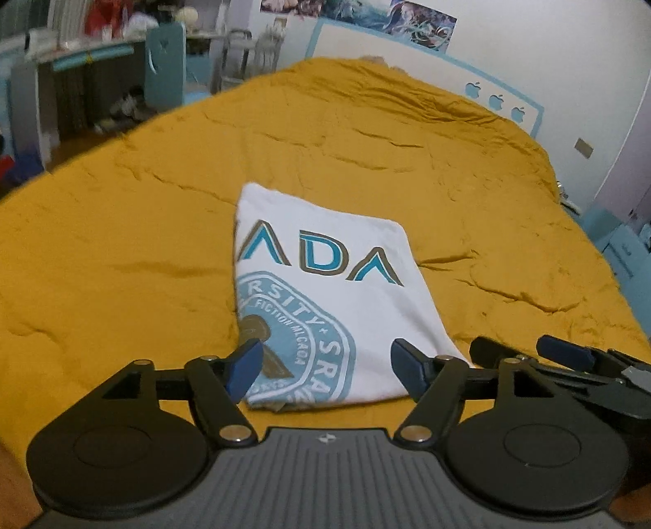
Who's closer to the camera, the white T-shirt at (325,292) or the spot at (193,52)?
The white T-shirt at (325,292)
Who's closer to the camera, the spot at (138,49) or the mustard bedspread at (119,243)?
The mustard bedspread at (119,243)
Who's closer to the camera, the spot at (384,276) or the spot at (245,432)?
The spot at (245,432)
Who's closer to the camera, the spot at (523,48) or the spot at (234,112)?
The spot at (234,112)
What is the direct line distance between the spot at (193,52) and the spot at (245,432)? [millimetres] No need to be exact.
2226 mm
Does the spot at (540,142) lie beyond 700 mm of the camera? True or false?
True
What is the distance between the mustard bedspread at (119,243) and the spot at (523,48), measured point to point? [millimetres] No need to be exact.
2243 mm
